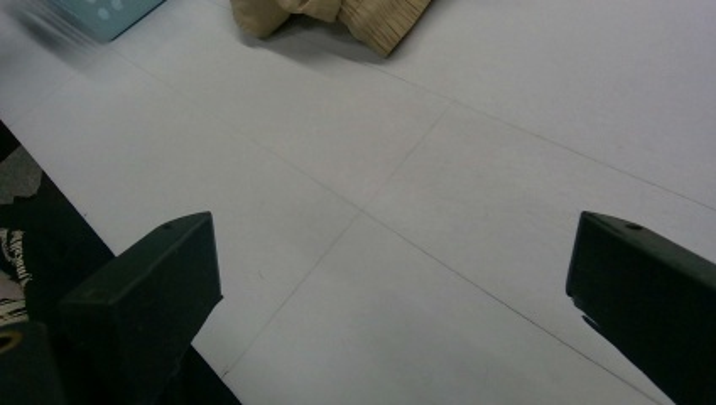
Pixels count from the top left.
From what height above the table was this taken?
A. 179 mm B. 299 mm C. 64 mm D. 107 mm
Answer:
A
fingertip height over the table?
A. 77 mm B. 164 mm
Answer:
A
